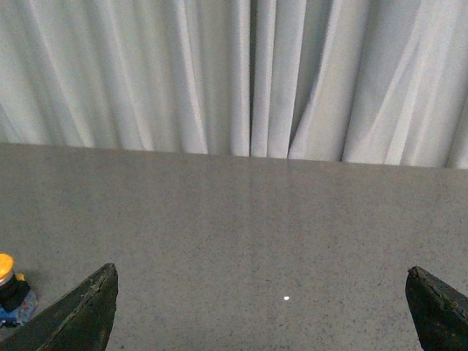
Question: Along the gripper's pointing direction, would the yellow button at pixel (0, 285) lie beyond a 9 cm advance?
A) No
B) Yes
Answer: B

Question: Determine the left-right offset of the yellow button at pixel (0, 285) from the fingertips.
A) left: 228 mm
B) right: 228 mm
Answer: A

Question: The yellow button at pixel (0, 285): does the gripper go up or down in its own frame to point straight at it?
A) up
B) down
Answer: B

